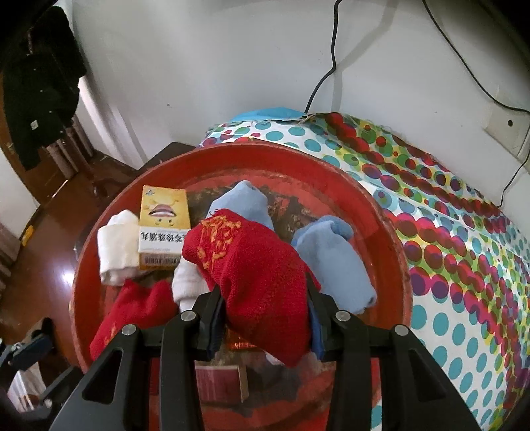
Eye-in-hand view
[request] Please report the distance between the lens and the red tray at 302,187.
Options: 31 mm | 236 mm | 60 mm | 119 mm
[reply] 236 mm
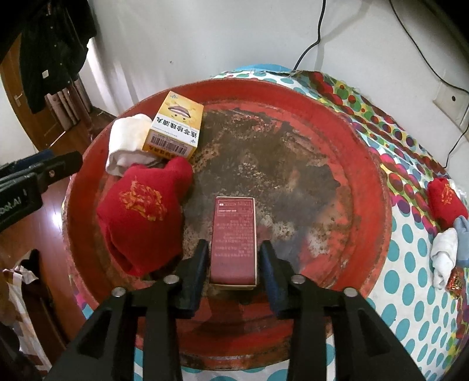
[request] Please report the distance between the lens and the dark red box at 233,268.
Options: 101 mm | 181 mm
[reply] 101 mm
